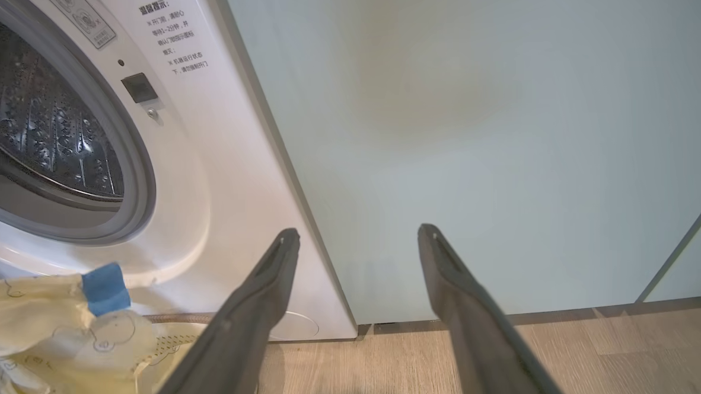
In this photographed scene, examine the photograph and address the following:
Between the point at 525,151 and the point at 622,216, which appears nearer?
the point at 525,151

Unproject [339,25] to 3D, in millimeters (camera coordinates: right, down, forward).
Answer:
(-7, -113, 189)

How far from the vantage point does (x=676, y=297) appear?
14.97 inches

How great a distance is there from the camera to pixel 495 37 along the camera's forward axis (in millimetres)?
186

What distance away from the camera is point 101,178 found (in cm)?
44.8

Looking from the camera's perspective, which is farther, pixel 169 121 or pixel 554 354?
pixel 554 354

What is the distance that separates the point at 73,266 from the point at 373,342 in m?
0.494

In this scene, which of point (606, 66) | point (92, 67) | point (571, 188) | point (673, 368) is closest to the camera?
point (606, 66)

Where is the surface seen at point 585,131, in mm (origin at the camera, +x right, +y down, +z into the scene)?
(194, -54, 227)

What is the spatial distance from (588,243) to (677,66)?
19.9 centimetres

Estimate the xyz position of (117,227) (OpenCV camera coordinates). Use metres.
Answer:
(-0.298, 0.039, 0.371)

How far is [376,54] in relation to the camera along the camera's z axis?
0.652ft

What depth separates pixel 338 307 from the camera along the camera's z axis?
1.423 ft

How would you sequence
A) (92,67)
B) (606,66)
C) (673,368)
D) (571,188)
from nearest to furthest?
(606,66) → (92,67) → (571,188) → (673,368)

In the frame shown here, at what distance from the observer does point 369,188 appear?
10.96 inches

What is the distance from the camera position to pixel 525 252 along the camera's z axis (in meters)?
0.329

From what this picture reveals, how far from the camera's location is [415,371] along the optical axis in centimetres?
46.2

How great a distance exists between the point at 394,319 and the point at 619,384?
13.31 inches

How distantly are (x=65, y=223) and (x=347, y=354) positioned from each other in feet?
1.543

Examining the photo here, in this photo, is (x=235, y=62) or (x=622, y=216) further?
(x=622, y=216)

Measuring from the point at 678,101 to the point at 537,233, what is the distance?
163 millimetres

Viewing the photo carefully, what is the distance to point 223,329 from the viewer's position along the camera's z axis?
66 millimetres

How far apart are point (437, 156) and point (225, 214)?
0.226 m
